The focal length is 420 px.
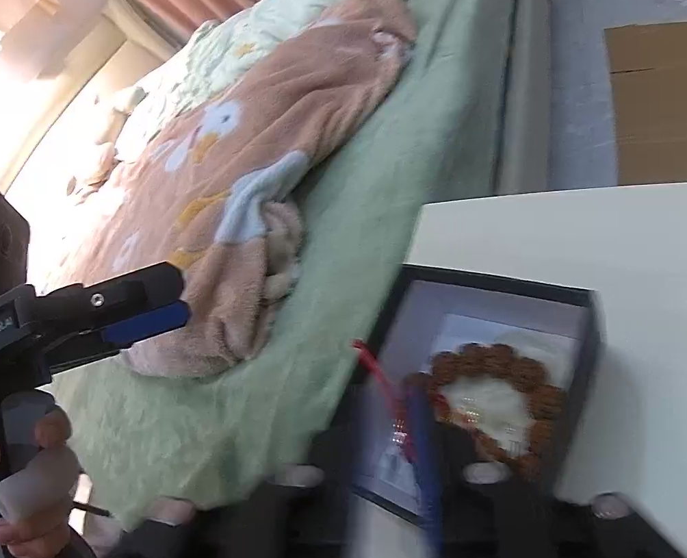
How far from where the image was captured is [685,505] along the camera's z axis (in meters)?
0.12

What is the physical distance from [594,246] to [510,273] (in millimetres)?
56

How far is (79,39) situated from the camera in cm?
172.1

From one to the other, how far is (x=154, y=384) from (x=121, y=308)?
34.1 cm

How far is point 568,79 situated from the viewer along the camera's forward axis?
2.971ft

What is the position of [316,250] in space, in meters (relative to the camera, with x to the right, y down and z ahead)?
(-0.025, -0.026, 0.385)

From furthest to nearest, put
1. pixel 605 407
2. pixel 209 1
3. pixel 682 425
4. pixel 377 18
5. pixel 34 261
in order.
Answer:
pixel 209 1
pixel 34 261
pixel 377 18
pixel 605 407
pixel 682 425

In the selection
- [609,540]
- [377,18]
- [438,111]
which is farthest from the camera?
[377,18]

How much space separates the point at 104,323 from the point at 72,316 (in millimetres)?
18

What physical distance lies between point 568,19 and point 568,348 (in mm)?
1345

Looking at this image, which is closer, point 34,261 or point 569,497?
point 569,497

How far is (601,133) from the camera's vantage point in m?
0.77

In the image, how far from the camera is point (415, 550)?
0.637 feet

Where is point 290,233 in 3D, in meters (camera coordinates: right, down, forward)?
(-0.050, -0.042, 0.393)

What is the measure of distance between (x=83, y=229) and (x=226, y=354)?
1153mm

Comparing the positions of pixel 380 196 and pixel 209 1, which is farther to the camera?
pixel 209 1

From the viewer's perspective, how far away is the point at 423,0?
57.9 cm

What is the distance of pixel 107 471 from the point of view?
0.45 m

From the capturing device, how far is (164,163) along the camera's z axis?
1.973ft

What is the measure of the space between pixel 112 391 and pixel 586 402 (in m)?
0.60

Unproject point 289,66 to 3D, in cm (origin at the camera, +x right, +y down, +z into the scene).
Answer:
(-7.5, -27.3, 49.1)

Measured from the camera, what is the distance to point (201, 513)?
7.4 centimetres

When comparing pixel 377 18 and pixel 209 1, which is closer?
pixel 377 18
